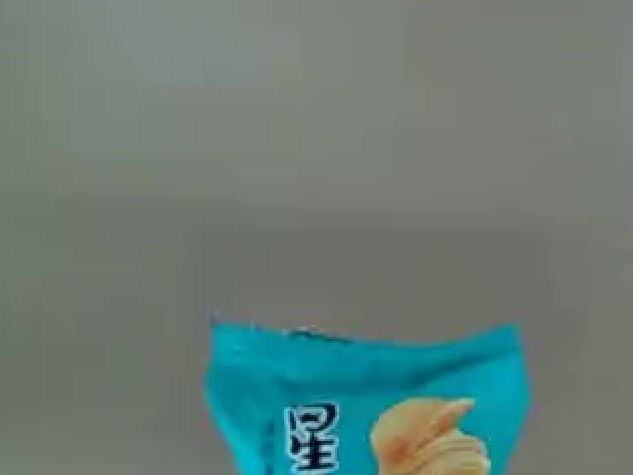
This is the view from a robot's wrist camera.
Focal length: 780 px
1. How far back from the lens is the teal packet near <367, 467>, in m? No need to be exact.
0.12 m
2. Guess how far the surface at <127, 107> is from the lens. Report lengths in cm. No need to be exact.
48 cm
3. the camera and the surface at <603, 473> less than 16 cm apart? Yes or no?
no
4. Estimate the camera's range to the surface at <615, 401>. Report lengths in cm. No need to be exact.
39 cm
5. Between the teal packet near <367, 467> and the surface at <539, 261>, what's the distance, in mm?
306 mm
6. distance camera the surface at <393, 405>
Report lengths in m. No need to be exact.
0.12 m
